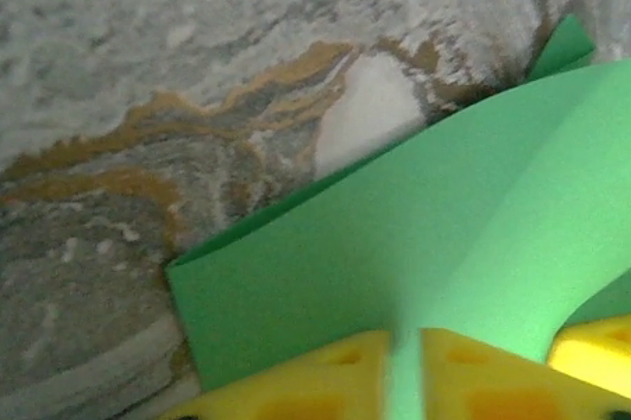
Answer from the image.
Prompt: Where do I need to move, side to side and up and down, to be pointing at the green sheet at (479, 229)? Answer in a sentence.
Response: To aim the arm at the green sheet at (479, 229), jog it 0.6 inches right and 0.6 inches up.

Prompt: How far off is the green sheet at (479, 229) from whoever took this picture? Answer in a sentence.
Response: Relative to the camera, the green sheet at (479, 229) sits at a depth of 3.9 inches.

